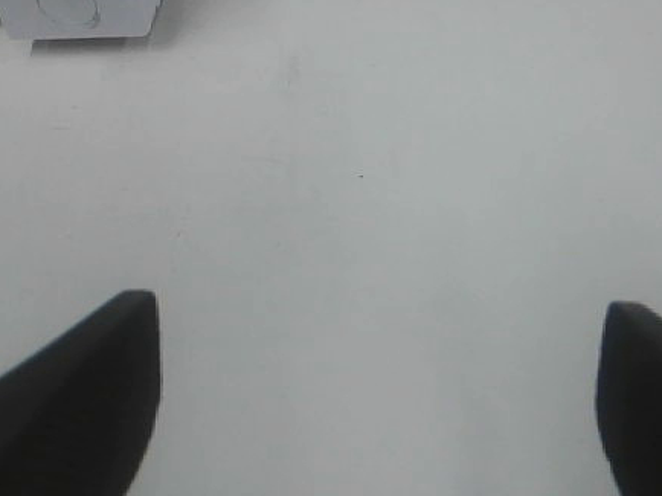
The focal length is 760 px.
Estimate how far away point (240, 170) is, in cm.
44.1
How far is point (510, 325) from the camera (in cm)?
37.3
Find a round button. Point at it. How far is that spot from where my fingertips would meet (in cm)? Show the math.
Where the fingertips would meet: at (389, 348), depth ≈ 12.0 cm
Round button: at (67, 2), depth ≈ 47.5 cm
Forward = object depth − fingertip depth = 47.5 − 12.0 = 35.5 cm
Right of the fingertips ≈ -19.8 cm
Down from the fingertips ≈ -12.3 cm
Total distance = √(forward² + right² + down²) = √(35.5² + (-19.8)² + (-12.3)²) = 42.5 cm
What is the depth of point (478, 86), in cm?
48.5
